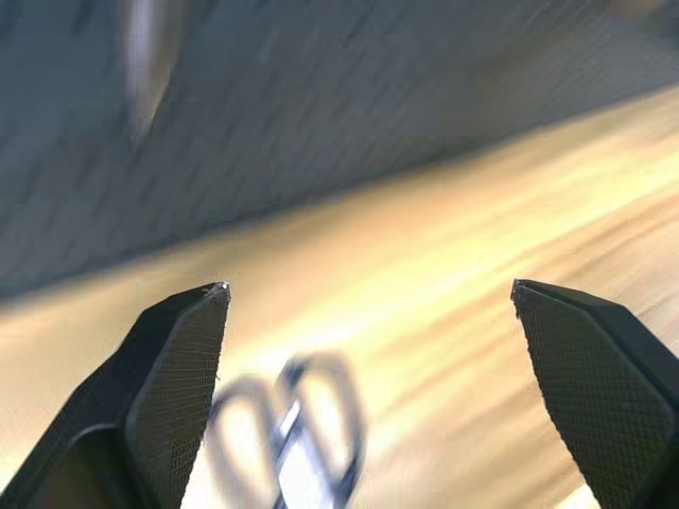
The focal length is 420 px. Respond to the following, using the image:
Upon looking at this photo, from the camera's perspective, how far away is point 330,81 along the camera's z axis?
23.0 cm

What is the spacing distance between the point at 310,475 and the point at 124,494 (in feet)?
0.600

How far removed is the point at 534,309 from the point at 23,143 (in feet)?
0.700

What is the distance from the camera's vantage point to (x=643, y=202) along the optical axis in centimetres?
36.8

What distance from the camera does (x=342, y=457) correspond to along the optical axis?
22.9 cm

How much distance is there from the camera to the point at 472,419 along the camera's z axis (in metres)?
0.245

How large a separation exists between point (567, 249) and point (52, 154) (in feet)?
1.123

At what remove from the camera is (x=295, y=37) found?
198 millimetres

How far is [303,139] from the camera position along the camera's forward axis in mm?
258

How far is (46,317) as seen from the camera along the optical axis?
0.257 m

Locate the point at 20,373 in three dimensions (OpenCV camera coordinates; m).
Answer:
(-0.186, 0.068, 0.240)

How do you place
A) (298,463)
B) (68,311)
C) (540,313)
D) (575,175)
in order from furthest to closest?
(575,175) → (68,311) → (298,463) → (540,313)

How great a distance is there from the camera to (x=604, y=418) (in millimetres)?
70

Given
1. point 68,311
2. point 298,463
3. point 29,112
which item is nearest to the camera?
point 29,112

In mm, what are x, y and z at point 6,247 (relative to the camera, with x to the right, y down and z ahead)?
(-183, -5, 226)

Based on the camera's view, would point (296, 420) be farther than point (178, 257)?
No

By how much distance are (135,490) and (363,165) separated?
10.69 inches

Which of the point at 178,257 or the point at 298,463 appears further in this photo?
the point at 178,257

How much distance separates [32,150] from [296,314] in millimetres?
164

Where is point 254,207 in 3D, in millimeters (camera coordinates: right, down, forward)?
(-59, -34, 288)

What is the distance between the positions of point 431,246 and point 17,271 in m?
0.267

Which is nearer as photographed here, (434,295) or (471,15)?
(471,15)

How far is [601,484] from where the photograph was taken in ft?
0.232
